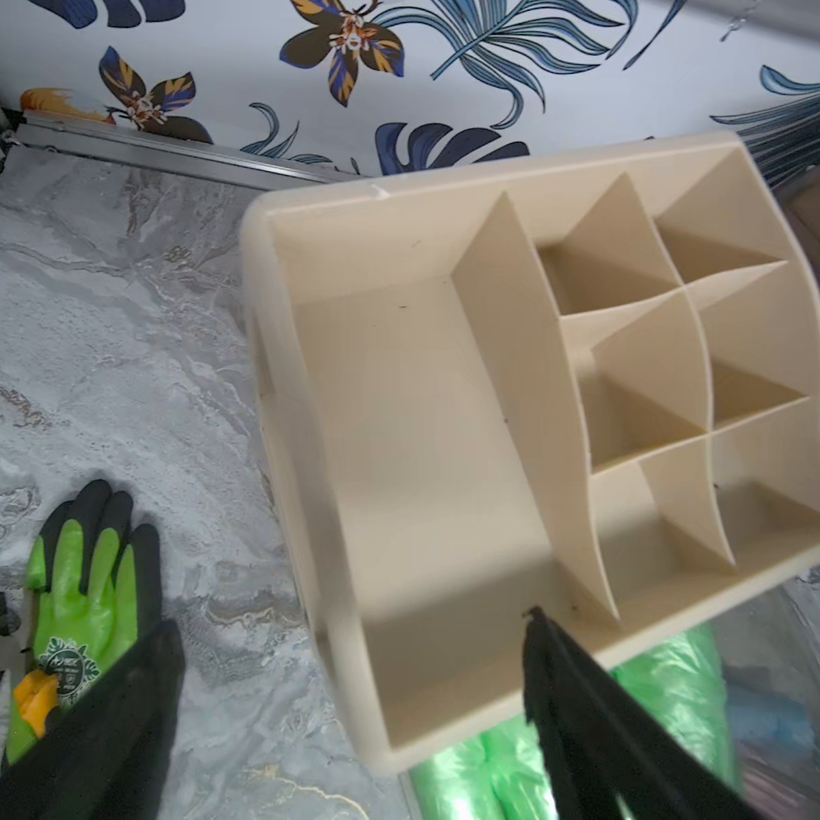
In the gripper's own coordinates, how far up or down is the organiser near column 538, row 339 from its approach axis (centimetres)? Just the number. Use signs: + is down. -3
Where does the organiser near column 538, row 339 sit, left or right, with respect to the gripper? right
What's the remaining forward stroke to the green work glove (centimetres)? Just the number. 18
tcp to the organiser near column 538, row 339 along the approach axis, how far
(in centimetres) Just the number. 9
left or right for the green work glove left
